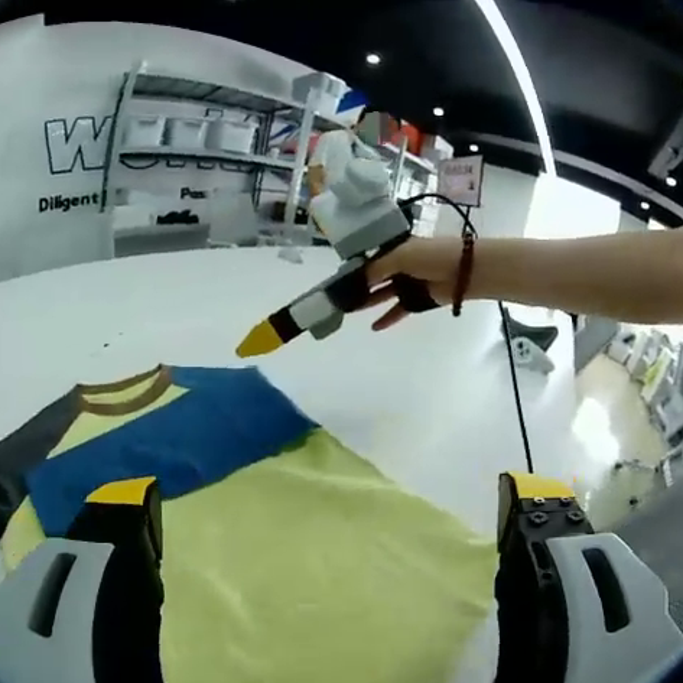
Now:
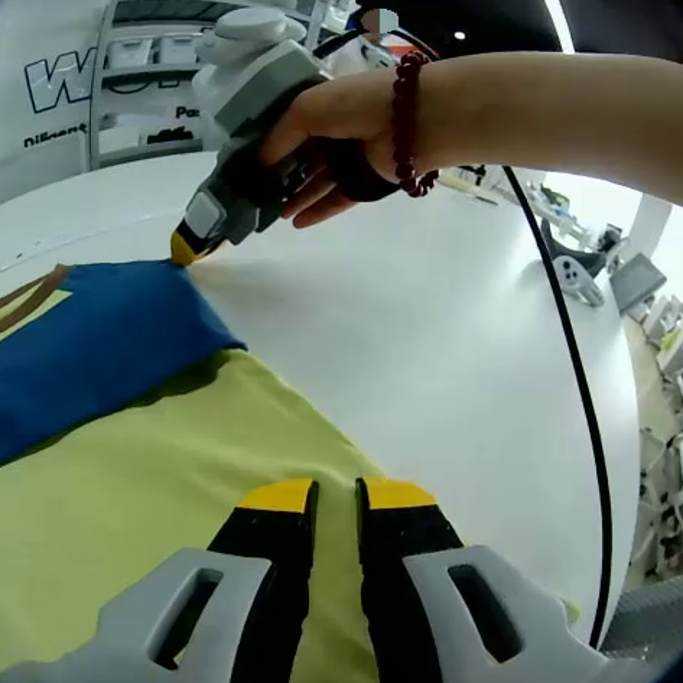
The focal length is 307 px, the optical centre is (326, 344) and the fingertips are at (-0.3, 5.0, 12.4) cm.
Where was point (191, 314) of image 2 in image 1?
[285, 407]
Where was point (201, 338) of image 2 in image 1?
[297, 421]
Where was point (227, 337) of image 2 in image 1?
[310, 421]
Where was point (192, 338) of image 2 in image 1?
[291, 421]
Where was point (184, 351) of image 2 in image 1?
[289, 429]
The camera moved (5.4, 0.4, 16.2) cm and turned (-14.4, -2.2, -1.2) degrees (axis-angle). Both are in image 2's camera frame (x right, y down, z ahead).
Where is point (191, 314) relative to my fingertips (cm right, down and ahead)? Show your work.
Same point in image 1: (285, 407)
Lens distortion: too large to triangulate
Estimated depth ≈ 17.9 cm
Right of the camera ≈ -8.5 cm
Down from the camera ≈ -1.9 cm
From the fingertips = (right, down, depth) - fingertips = (-8.5, -1.9, 17.9) - (-0.3, 5.0, 12.4) = (-8.2, -6.9, 5.5) cm
If I closed now, would that point be between the fingertips? no
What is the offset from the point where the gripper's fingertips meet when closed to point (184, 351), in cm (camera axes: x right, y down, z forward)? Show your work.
Same point in image 1: (289, 429)
Lens distortion: too large to triangulate
Estimated depth ≈ 15.5 cm
Right of the camera ≈ -7.8 cm
Down from the camera ≈ 0.4 cm
From the fingertips = (right, down, depth) - fingertips = (-7.8, 0.4, 15.5) - (-0.3, 5.0, 12.4) = (-7.5, -4.6, 3.1) cm
If I closed now, would that point be between the fingertips? no
